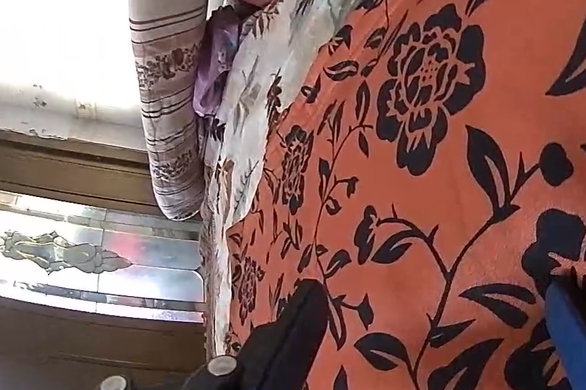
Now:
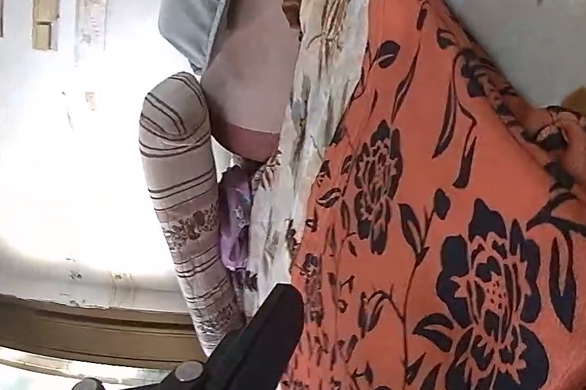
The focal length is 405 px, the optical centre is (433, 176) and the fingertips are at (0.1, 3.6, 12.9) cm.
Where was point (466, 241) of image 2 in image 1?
out of view
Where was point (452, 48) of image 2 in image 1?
out of view
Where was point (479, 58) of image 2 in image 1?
out of view
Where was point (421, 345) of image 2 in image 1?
[471, 310]
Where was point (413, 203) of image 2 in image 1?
[500, 139]
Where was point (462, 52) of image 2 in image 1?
out of view
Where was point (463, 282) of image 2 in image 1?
[567, 265]
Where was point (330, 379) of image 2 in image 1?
[296, 280]
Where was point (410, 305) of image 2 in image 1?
[466, 262]
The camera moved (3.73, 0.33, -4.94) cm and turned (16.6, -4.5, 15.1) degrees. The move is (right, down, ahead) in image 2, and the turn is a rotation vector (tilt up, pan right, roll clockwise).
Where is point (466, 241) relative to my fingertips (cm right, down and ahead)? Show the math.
Match in image 1: out of view, so can't triangulate
Depth ≈ 13.8 cm
Right of the camera = (x - centre x) · depth / focal length = (466 - 433) · 13.8 / 405 = 1.1 cm
Down from the camera = (y - centre y) · depth / focal length = (241 - 176) · 13.8 / 405 = 2.2 cm
From the fingertips = (right, down, depth) - fingertips = (1.1, 2.2, 13.8) - (0.1, 3.6, 12.9) = (1.0, -1.4, 0.9) cm
Would closing now pinch that exact spot? maybe
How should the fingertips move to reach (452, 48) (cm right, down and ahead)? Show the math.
Match in image 1: out of view, so can't triangulate
Depth ≈ 16.5 cm
Right of the camera ≈ 0.8 cm
Down from the camera ≈ -5.4 cm
From the fingertips = (right, down, depth) - fingertips = (0.8, -5.4, 16.5) - (0.1, 3.6, 12.9) = (0.7, -9.0, 3.6) cm
Would closing now pinch that exact spot? no
